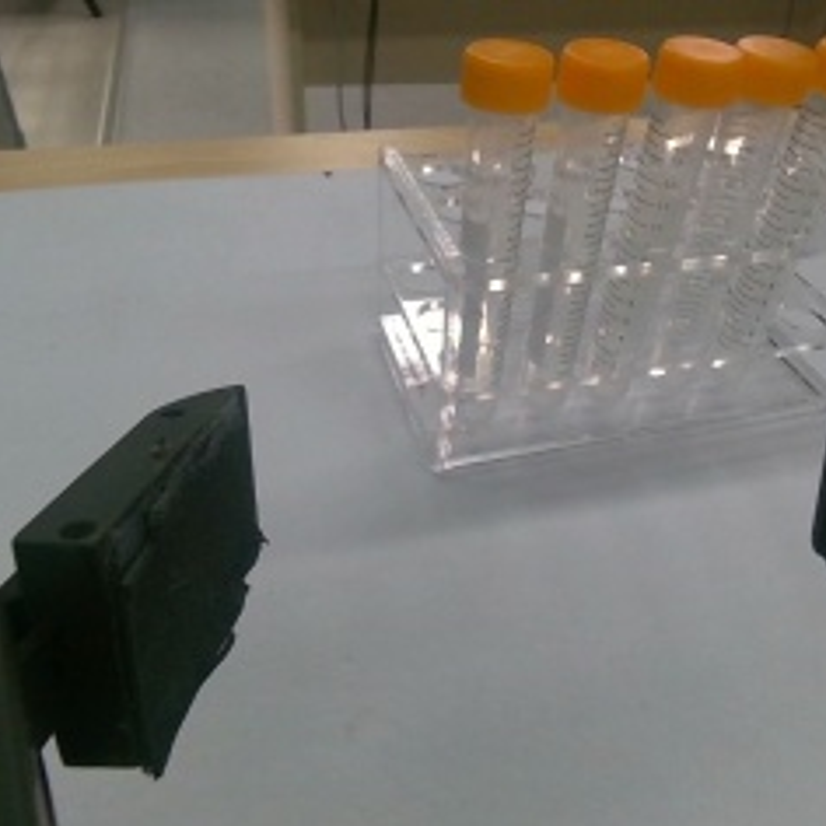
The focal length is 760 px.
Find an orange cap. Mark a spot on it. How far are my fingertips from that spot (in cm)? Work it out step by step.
Where the fingertips would meet: at (525, 433), depth: about 11.2 cm
Orange cap: at (505, 64), depth: about 16.6 cm
Ahead = object depth - fingertip depth = 16.6 - 11.2 = 5.4 cm
Right of the fingertips: about 0.1 cm
Down from the fingertips: about -8.0 cm
Total distance = sqrt(ahead^2 + right^2 + down^2) = sqrt(5.4^2 + 0.1^2 + (-8.0)^2) = 9.7 cm
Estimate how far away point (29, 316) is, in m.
0.286
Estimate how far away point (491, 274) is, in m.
0.198
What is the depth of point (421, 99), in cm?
182.7
